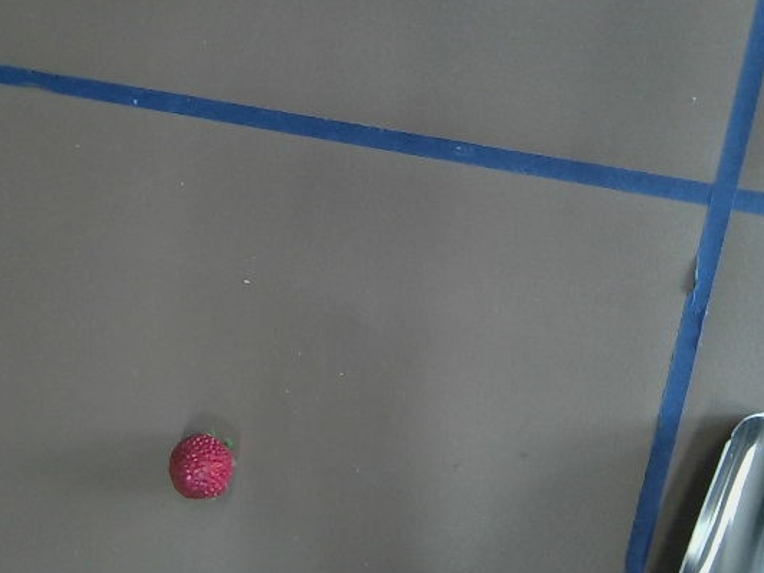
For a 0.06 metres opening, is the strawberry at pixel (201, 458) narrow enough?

Yep.

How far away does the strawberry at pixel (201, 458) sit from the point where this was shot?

319 millimetres.

